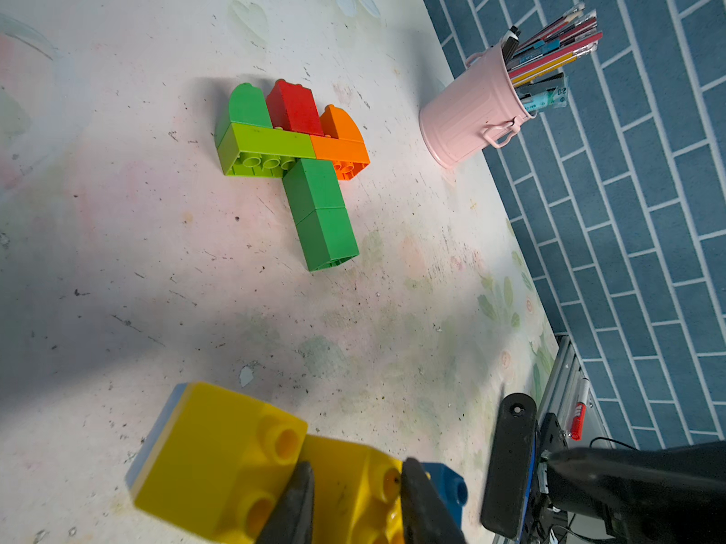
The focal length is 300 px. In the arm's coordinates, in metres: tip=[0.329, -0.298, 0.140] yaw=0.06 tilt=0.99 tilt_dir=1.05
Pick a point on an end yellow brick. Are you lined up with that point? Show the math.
End yellow brick: pixel (345, 498)
Where the gripper would land, going straight down: (356, 464)
Gap right in the picture ≈ -0.010 m
Gap up in the picture ≈ -0.005 m
Picture right, in the arm's axes = (cos(yaw), sin(yaw)) = (cos(0.06), sin(0.06)) = (0.998, 0.060)
Picture up, in the arm's axes = (-sin(yaw), cos(yaw)) = (-0.060, 0.998)
Move = gap right × picture right + gap up × picture up = -0.010 × (0.998, 0.060) + (-0.005) × (-0.060, 0.998) = (-0.010, -0.006) m
Goal = tip + move = (0.329, -0.298) + (-0.010, -0.006) = (0.319, -0.304) m
Distance to move = √((-0.010)² + (-0.006)²) = 0.012 m
Lined up (within 0.02 m)? 0.012 < 0.02, so yes
